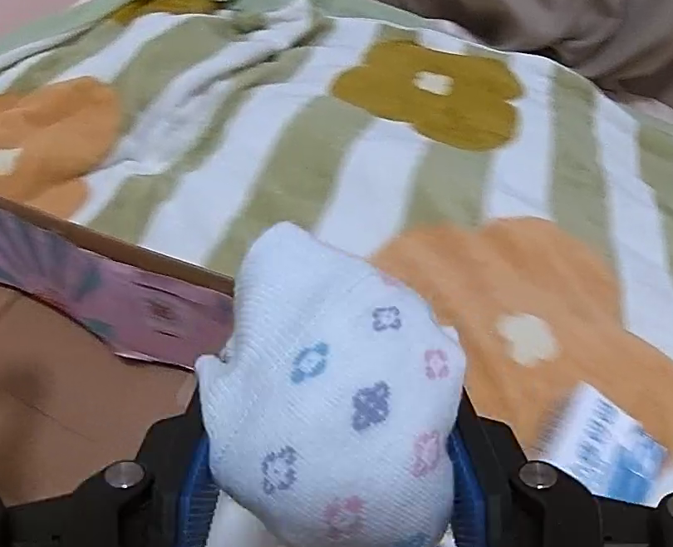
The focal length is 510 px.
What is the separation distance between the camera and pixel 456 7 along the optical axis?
82.8cm

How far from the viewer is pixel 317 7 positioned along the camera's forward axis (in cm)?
76.3

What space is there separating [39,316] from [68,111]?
0.887 feet

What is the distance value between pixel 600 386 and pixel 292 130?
375 mm

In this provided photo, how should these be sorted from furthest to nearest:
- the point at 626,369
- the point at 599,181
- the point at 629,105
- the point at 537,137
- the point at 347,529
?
the point at 629,105
the point at 537,137
the point at 599,181
the point at 626,369
the point at 347,529

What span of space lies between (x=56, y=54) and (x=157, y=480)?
62.8 centimetres

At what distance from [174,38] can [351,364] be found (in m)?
0.58

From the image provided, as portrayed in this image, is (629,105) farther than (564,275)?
Yes

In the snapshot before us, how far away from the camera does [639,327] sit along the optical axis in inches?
14.29

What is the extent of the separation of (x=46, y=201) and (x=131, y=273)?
0.879 ft

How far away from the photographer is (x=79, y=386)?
0.30m

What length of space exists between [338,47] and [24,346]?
1.985 ft

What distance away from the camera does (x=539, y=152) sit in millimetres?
551

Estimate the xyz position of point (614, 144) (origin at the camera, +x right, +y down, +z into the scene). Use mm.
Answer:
(376, -170, 598)

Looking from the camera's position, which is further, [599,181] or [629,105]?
[629,105]

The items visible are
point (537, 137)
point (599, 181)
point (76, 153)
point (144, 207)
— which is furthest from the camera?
point (537, 137)

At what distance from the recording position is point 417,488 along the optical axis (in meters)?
0.08

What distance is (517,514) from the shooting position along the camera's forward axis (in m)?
0.07

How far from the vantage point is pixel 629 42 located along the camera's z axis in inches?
26.73

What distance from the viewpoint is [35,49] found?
511 mm

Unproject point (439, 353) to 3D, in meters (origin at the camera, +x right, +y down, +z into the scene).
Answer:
(0.020, 0.015, 0.096)

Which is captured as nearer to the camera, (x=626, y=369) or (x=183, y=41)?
(x=626, y=369)

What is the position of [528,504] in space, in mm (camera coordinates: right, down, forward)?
(31, 38, 72)
